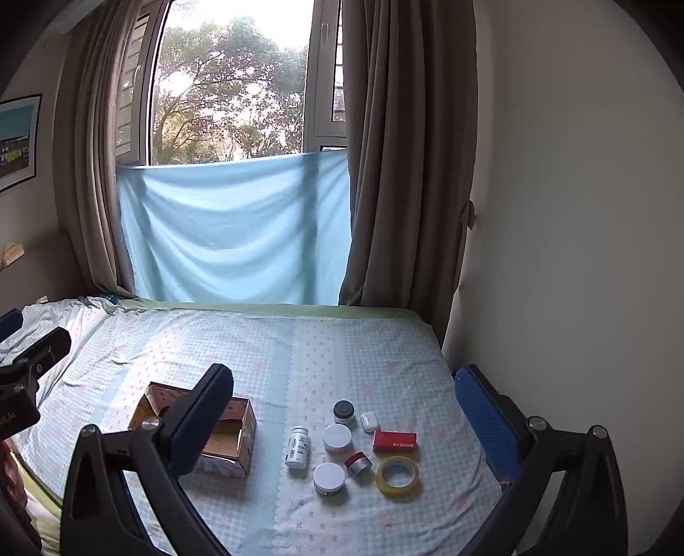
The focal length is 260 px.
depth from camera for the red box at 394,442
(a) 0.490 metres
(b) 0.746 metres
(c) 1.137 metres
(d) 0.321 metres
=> a
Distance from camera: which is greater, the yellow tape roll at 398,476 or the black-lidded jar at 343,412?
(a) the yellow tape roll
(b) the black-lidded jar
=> b
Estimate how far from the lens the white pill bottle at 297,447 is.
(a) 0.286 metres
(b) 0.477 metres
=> b
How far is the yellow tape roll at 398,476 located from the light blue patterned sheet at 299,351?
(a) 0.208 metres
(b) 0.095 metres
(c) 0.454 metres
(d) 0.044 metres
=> c
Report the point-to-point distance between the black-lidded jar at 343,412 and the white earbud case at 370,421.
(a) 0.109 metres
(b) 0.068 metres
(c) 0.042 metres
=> b
